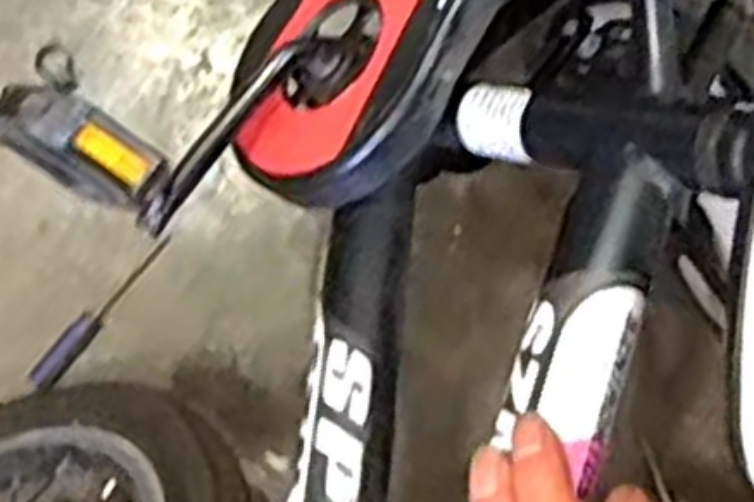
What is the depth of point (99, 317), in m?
0.79
